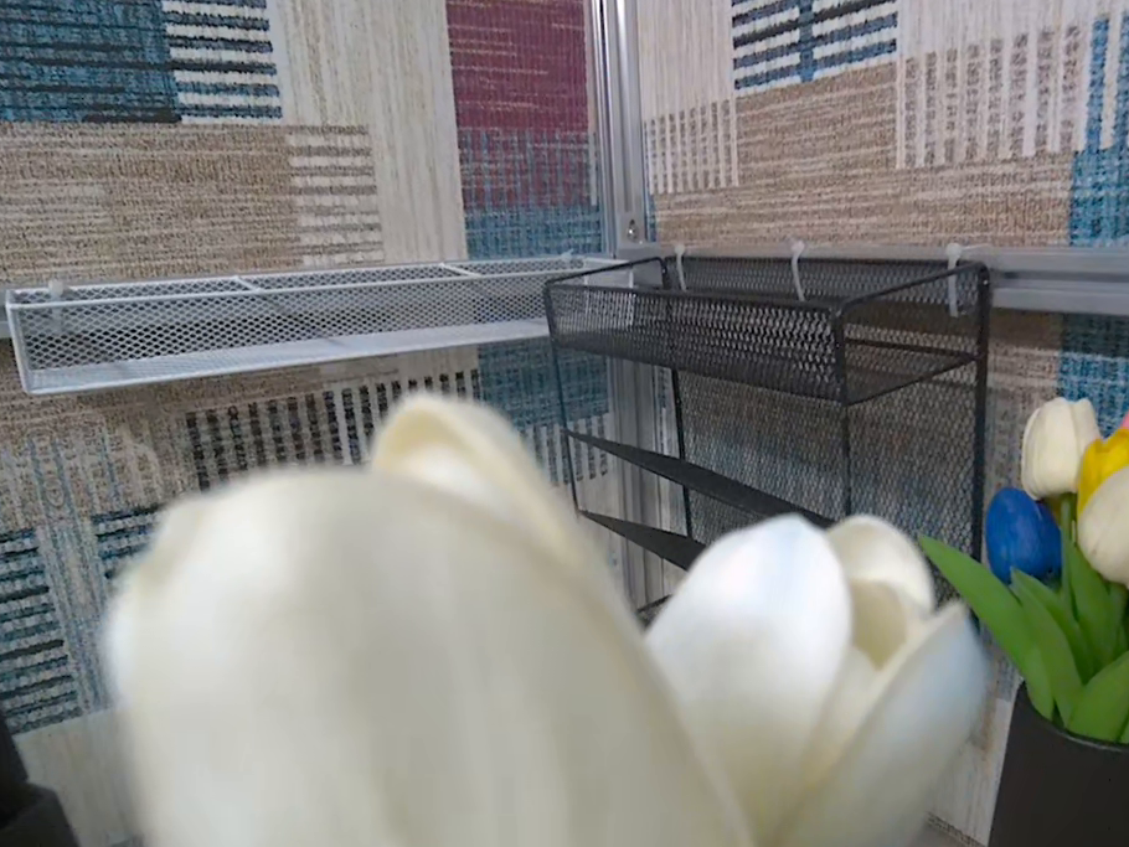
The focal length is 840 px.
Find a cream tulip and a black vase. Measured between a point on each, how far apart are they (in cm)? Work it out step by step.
Cream tulip: at (1063, 429), depth ≈ 36.1 cm
Black vase: at (1097, 807), depth ≈ 35.1 cm
Gap in the image plane ≈ 15.0 cm
Depth gap = 36.1 - 35.1 = 1.0 cm
Distance = sqrt(gap in the image plane^2 + depth gap^2) = sqrt(15.0^2 + 1.0^2) = 15.0 cm
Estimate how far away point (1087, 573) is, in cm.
34.2
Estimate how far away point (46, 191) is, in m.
0.57
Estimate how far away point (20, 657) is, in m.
0.62
